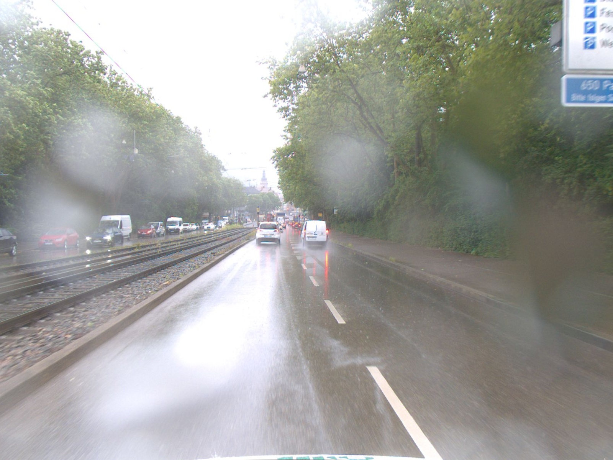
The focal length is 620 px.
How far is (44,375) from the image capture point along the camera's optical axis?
5.85 m

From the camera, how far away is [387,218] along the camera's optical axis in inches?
1995

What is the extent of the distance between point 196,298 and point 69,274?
619cm

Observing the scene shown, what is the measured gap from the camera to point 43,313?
9539 millimetres

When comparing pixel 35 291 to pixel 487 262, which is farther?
pixel 487 262

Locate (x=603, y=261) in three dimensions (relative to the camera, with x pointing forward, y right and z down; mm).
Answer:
(16513, 7842, 796)

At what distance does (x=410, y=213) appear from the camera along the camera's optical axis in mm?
43398

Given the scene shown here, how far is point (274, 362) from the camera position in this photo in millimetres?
6872

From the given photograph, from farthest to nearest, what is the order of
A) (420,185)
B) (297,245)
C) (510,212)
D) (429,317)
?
(297,245), (420,185), (510,212), (429,317)

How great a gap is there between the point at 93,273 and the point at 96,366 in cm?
1099

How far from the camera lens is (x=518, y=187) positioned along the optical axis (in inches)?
945

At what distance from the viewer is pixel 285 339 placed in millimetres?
8142

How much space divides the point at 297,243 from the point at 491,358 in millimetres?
33666

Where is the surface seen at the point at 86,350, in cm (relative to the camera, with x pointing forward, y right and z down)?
(710, -254, 132)

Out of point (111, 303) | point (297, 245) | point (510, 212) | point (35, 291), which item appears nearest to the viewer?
point (111, 303)

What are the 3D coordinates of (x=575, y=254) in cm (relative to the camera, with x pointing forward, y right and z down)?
(1798, 774, 68)

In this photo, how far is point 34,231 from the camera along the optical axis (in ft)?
167

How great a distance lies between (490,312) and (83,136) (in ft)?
124

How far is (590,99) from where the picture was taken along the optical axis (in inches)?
423

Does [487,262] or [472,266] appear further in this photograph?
[487,262]

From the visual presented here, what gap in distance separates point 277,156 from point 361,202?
23008 mm

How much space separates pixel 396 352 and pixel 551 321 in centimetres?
372

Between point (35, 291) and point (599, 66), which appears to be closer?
point (599, 66)
